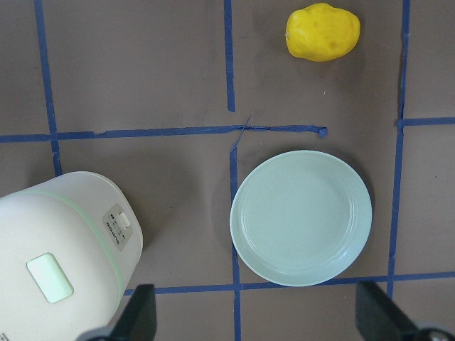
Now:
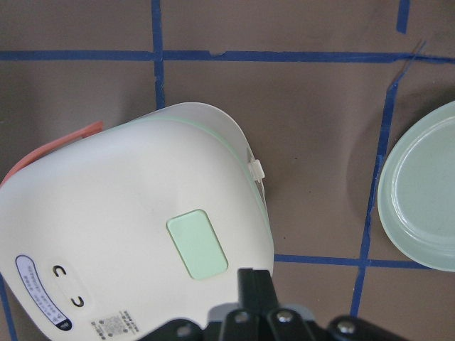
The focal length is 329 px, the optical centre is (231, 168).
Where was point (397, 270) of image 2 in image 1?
[264, 290]
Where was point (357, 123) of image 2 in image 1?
[212, 177]
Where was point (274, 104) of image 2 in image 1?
[147, 167]
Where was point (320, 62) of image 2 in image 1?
[178, 135]
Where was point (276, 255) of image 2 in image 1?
[166, 288]
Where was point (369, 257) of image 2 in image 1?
[241, 282]
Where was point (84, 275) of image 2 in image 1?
out of view
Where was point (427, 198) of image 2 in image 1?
[273, 230]
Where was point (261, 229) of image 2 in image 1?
[101, 263]
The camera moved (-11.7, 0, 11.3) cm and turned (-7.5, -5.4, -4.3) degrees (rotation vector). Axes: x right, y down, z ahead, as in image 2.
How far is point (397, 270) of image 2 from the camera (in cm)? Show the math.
Same point in image 1: (264, 290)
Lens distortion: small
Without the rotation = (264, 290) rotated by (7.5, 5.4, 4.3) degrees = (286, 247)
Parallax in x = 286 - 397 = -111 px
Pixels from centre = 286 - 231 = 55 px
Depth = (focal length * move right - pixels from centre * move ahead) / parallax = (329 * (-11.7) - 55 * 11.3) / (-111) = (-3849.3 - 621.5) / (-111) = -4470.8 / (-111) = 40.3 cm
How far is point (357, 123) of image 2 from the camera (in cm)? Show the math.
Same point in image 1: (212, 177)
Lens distortion: small
Without the rotation = (212, 177) rotated by (7.5, 5.4, 4.3) degrees = (244, 134)
Parallax in x = 244 - 357 = -113 px
Pixels from centre = 244 - 231 = 13 px
Depth = (focal length * move right - pixels from centre * move ahead) / parallax = (329 * (-11.7) - 13 * 11.3) / (-113) = (-3849.3 - 146.9) / (-113) = -3996.2 / (-113) = 35.4 cm
